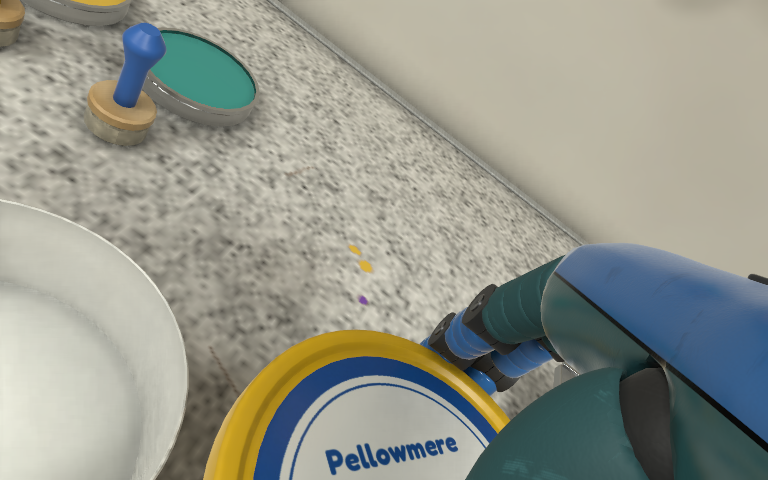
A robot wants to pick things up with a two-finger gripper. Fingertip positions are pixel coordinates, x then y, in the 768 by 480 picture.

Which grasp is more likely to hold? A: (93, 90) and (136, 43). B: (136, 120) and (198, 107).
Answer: A

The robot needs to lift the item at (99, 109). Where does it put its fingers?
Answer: [[93, 56], [173, 89]]

